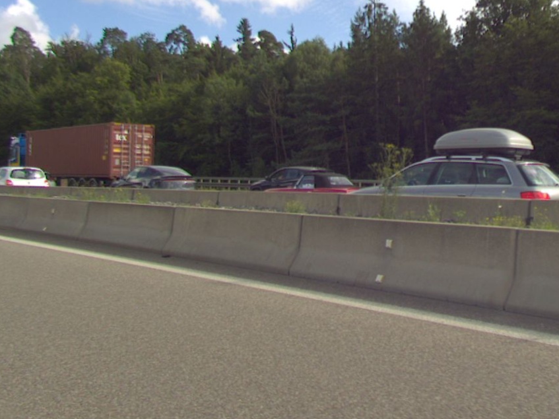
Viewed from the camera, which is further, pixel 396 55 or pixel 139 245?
pixel 396 55

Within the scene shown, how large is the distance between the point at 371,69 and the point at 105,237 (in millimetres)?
55994

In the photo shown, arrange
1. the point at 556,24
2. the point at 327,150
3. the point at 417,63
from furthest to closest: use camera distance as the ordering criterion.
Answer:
the point at 327,150
the point at 417,63
the point at 556,24

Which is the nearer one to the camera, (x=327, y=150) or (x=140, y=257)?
(x=140, y=257)

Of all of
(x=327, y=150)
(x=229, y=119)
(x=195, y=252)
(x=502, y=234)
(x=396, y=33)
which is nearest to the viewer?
(x=502, y=234)

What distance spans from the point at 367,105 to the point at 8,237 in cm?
5246

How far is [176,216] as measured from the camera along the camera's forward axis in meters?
12.0

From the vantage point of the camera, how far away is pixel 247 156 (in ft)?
268

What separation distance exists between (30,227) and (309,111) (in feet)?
175

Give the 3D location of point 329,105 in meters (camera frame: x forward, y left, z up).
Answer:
(69.11, -5.29, 10.59)

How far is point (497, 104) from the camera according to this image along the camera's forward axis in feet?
169

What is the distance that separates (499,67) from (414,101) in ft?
34.0

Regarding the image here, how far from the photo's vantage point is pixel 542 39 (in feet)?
162

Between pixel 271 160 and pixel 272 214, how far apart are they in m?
69.9

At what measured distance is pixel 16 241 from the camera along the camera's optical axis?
15.3 metres

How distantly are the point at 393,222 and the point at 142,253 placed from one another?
5740 millimetres

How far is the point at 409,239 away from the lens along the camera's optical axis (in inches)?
301

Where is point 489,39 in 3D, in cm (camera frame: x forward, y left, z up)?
(5177, -1729, 1365)

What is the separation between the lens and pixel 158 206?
14105 mm

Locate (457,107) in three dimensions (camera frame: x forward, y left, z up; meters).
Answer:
(67.25, -18.66, 10.44)

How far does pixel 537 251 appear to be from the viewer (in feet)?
20.6

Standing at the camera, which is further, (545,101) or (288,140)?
(288,140)

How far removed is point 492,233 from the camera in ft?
22.2
